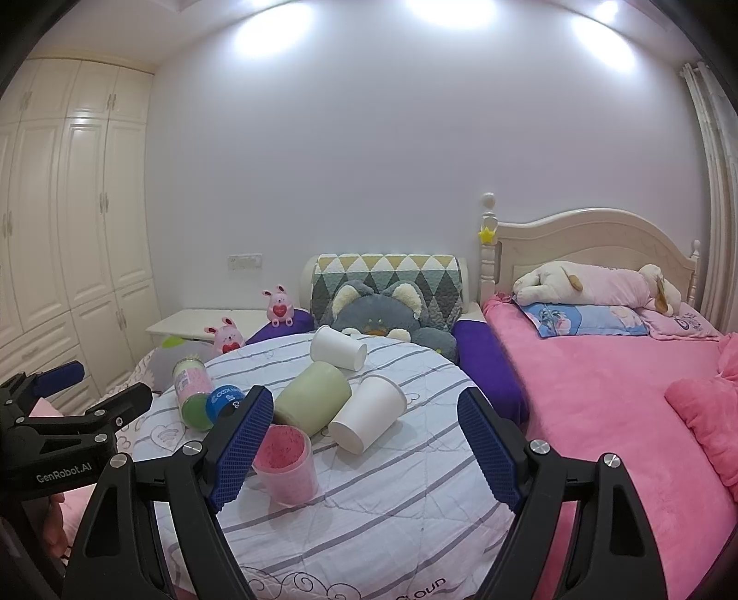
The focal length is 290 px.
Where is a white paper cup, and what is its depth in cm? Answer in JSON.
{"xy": [377, 400], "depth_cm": 33.0}
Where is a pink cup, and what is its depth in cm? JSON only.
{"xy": [298, 486], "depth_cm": 23.2}
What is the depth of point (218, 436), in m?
0.080
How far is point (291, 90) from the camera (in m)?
1.124
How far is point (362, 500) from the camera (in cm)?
24.8
